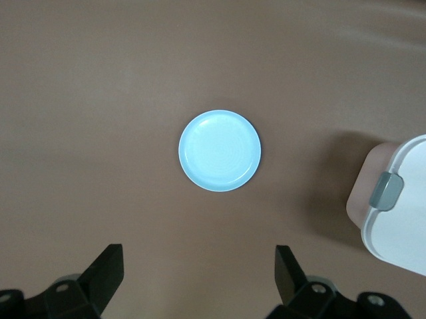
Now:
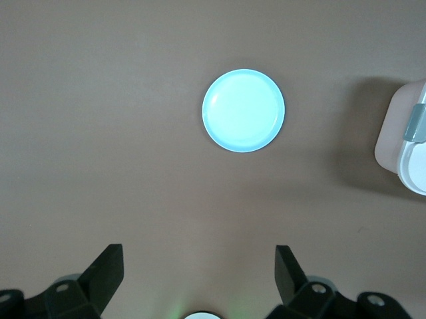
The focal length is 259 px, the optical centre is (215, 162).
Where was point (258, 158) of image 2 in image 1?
[231, 198]
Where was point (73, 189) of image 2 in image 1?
[43, 207]
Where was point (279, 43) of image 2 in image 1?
[262, 88]
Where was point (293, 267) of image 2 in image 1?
on the gripper
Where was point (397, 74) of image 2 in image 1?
[375, 131]
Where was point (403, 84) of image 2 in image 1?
[379, 142]
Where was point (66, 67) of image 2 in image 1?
[49, 86]
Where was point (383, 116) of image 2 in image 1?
[358, 170]
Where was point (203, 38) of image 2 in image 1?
[187, 75]
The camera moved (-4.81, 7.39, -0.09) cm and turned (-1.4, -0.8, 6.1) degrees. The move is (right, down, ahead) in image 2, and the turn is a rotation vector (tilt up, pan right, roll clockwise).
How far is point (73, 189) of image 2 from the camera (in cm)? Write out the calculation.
Same point in image 1: (43, 207)
Lens distortion: small
Without the rotation = (43, 207) rotated by (1.4, 0.8, -6.1) degrees = (54, 218)
Disparity in y = 218 - 189 = 29 px
Pixels from centre = 218 - 162 = 56 px
Depth = (focal length · move down - pixels from centre · move ahead) / disparity = (259 · 7.39 - 56 · (-0.09)) / 29 = (1914.01 - (-5.04)) / 29 = 1919.05 / 29 = 66.2 cm
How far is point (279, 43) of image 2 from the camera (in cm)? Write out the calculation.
Same point in image 1: (262, 88)
Lens distortion: small
Without the rotation = (262, 88) rotated by (1.4, 0.8, -6.1) degrees = (258, 76)
Disparity in y = 76 - 43 = 33 px
Pixels from centre = 76 - 162 = -86 px
Depth = (focal length · move down - pixels from centre · move ahead) / disparity = (259 · 7.39 - (-86) · (-0.09)) / 33 = (1914.01 - 7.74) / 33 = 1906.27 / 33 = 57.8 cm
